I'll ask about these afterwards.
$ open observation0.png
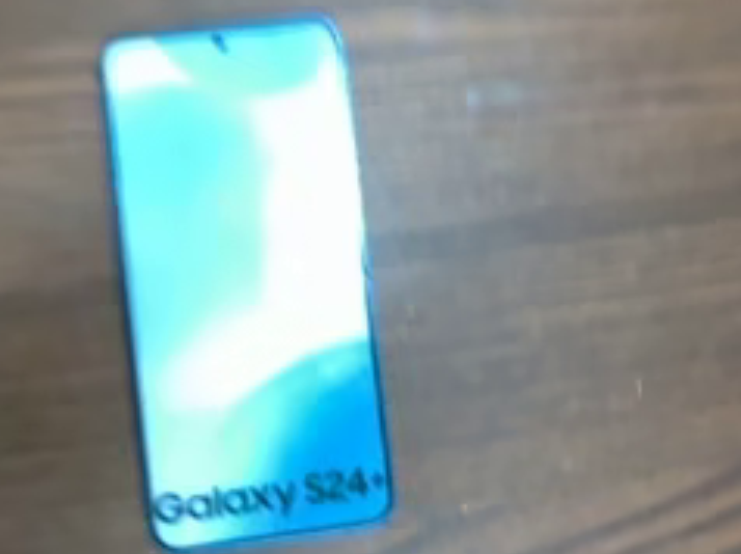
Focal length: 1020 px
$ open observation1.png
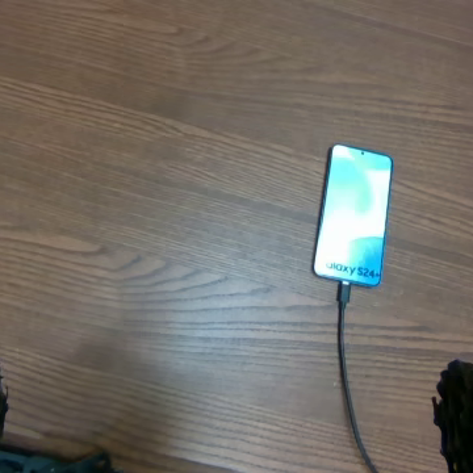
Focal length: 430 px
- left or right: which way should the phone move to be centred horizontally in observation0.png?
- Right.
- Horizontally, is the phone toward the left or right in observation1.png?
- Right.
